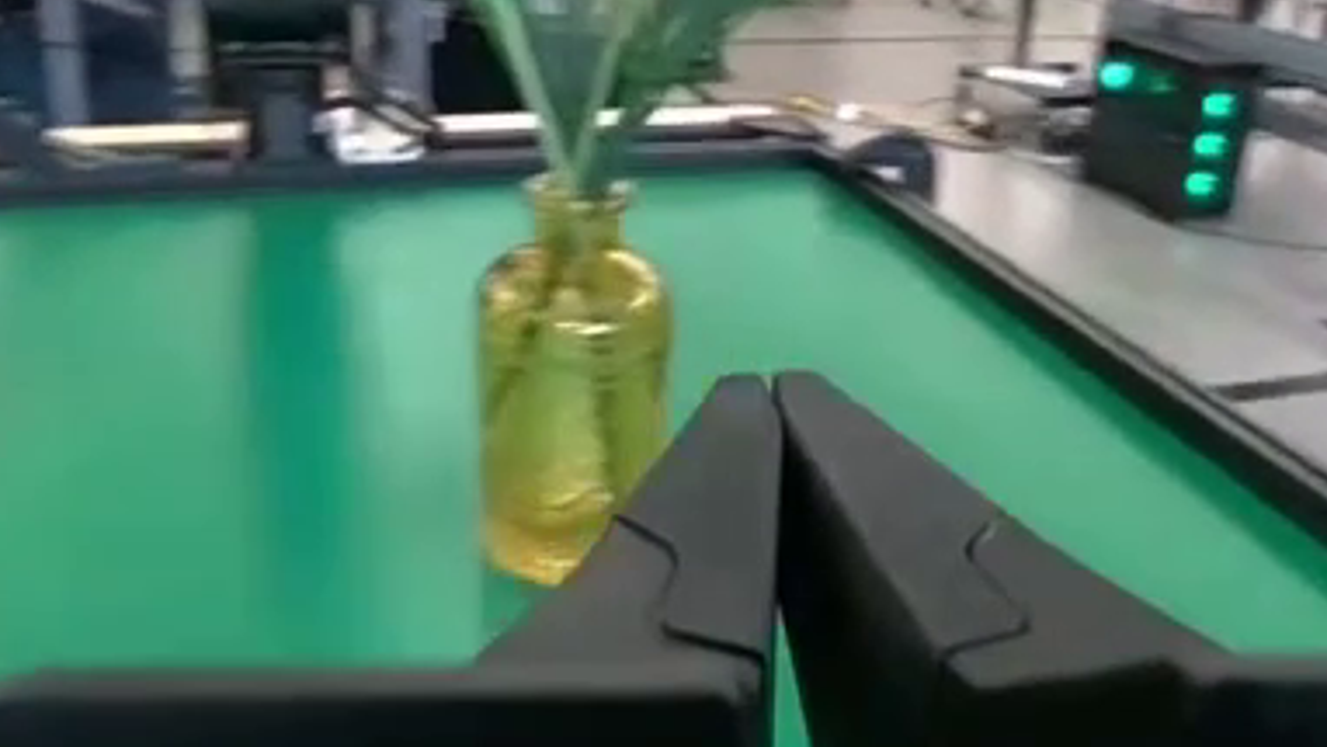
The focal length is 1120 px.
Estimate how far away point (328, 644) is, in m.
0.326
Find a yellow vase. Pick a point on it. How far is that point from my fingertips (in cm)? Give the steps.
Where the fingertips would meet: at (747, 436), depth ≈ 10.9 cm
Yellow vase: at (571, 300), depth ≈ 34.2 cm
Forward = object depth - fingertip depth = 34.2 - 10.9 = 23.3 cm
Right of the fingertips ≈ -3.1 cm
Down from the fingertips ≈ -0.2 cm
Total distance = √(forward² + right² + down²) = √(23.3² + (-3.1)² + (-0.2)²) = 23.5 cm
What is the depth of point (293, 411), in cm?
44.8
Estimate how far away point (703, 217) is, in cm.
68.1
